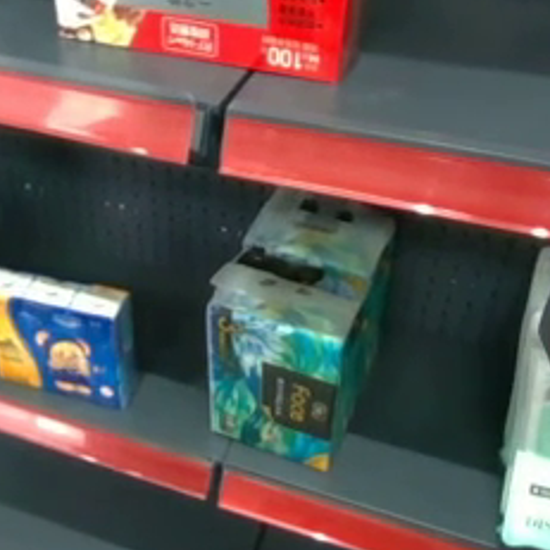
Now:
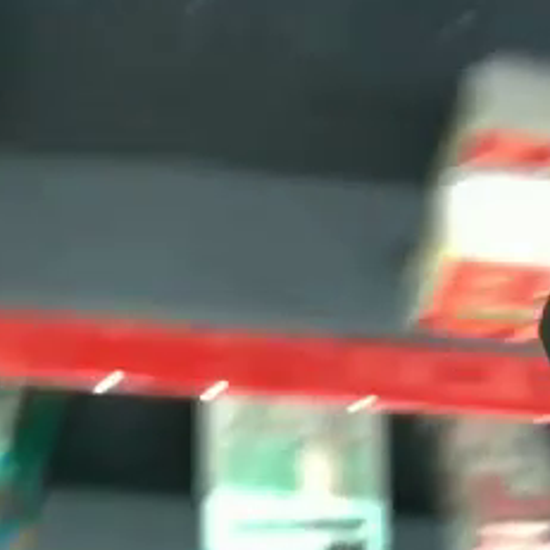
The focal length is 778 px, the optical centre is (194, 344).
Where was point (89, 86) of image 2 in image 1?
[484, 27]
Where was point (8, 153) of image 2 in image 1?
[414, 58]
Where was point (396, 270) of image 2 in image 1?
out of view
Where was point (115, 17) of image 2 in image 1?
out of view
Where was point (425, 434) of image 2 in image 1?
out of view
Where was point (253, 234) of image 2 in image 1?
out of view
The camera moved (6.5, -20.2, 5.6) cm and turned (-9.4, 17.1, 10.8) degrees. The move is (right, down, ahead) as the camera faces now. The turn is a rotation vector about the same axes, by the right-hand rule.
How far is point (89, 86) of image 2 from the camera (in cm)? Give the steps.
In image 1: (484, 27)
Lens distortion: small
Corrected for the turn = (484, 27) rotated by (9.4, -17.1, -10.8) degrees = (177, -141)
Shift in y = -141 - 86 = -227 px
Pixels from centre = -141 - 344 = -485 px
Depth = (focal length · move down - pixels from centre · move ahead) / shift = (778 · (-20.2) - (-485) · 5.6) / (-227) = (-15715.6 - (-2716)) / (-227) = -12999.6 / (-227) = 57.3 cm
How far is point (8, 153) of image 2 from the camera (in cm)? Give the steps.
In image 1: (414, 58)
Lens distortion: small
Corrected for the turn = (414, 58) rotated by (9.4, -17.1, -10.8) degrees = (113, -103)
Shift in y = -103 - 153 = -256 px
Pixels from centre = -103 - 344 = -447 px
Depth = (focal length · move down - pixels from centre · move ahead) / shift = (778 · (-20.2) - (-447) · 5.6) / (-256) = (-15715.6 - (-2503.2)) / (-256) = -13212.4 / (-256) = 51.6 cm
